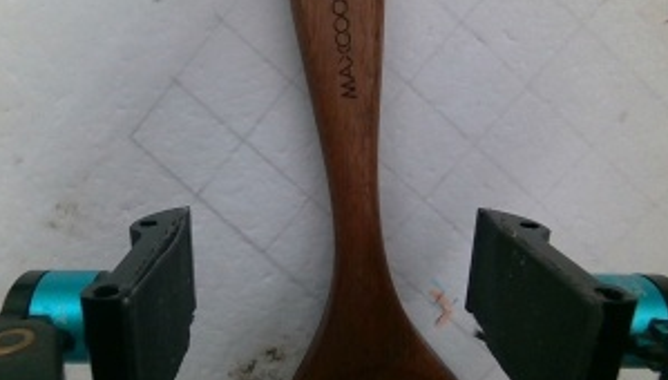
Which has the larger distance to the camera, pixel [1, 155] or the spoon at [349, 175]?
pixel [1, 155]
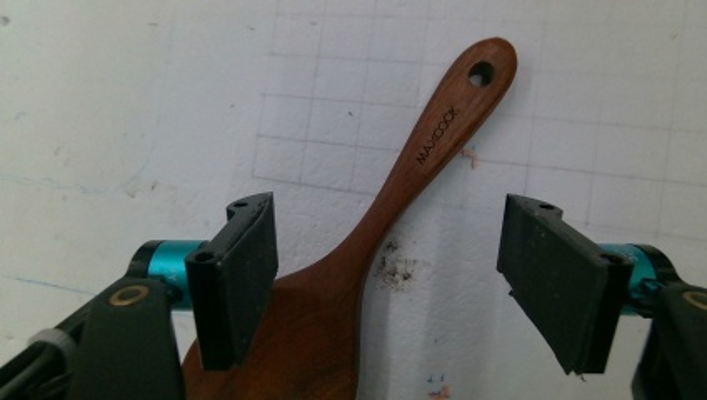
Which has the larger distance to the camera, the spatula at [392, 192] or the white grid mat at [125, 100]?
the white grid mat
